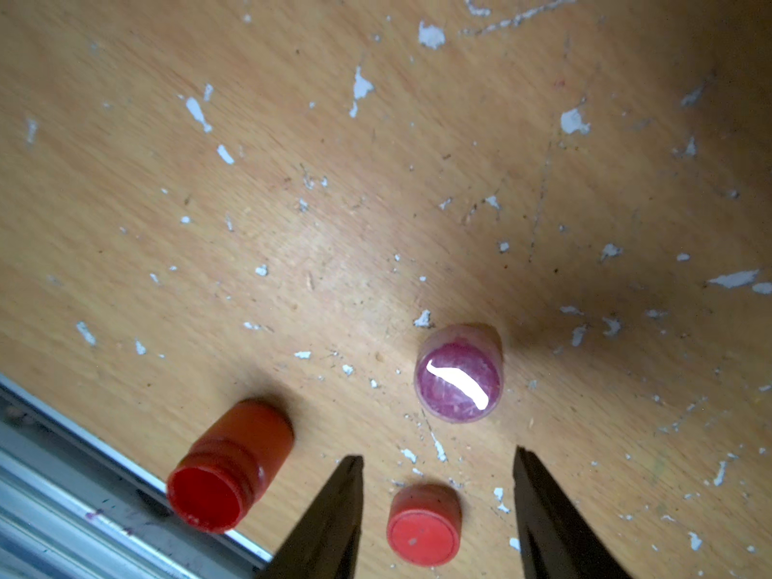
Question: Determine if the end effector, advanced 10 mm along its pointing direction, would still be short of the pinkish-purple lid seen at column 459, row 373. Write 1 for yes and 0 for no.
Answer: 1

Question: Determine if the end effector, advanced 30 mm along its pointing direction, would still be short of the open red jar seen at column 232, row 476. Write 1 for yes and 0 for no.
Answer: 0

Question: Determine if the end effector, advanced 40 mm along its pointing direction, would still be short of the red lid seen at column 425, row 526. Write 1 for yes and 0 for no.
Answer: 0

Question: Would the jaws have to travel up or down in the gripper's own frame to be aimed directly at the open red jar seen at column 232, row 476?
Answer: down

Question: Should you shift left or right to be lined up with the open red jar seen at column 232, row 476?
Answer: left

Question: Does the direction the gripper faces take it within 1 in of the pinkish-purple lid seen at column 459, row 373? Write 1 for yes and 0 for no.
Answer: 1

